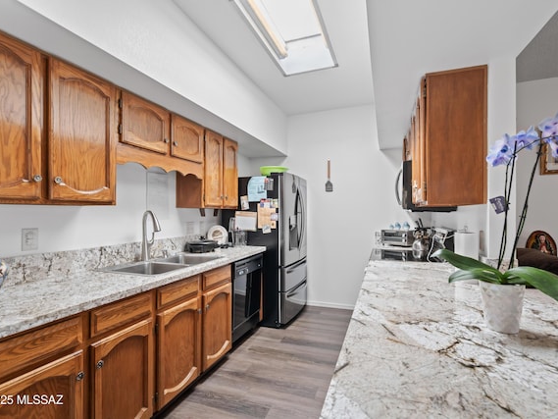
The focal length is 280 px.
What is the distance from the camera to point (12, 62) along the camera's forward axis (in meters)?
1.29

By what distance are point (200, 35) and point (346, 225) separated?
2.60 meters

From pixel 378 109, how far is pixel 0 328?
2534 mm

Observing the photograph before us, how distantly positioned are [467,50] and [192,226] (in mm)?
2596

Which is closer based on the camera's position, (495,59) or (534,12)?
(534,12)

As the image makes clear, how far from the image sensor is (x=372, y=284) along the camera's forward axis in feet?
4.71

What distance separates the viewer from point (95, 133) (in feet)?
5.36

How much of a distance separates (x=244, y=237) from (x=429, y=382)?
268cm

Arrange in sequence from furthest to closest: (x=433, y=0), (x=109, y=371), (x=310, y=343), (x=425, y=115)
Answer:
(x=310, y=343) → (x=425, y=115) → (x=109, y=371) → (x=433, y=0)

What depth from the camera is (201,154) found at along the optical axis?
254cm

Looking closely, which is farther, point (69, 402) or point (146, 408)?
point (146, 408)

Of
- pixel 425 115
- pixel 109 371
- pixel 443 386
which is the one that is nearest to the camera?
pixel 443 386

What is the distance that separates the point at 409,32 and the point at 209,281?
1992 millimetres

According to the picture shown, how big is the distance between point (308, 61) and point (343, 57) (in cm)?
32

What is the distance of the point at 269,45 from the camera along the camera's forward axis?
2.19 metres

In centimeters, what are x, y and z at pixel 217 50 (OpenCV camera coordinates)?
(-49, -128, 226)

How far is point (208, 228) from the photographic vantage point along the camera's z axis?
3167 mm

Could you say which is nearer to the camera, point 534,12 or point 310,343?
point 534,12

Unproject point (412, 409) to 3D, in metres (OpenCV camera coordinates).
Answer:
(0.25, 0.37, 0.50)

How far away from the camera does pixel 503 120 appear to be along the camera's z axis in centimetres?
146

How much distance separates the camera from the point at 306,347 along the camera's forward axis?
2.60 m

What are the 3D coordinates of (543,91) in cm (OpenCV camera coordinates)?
(252, -112, 253)

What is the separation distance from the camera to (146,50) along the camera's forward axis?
5.28 ft
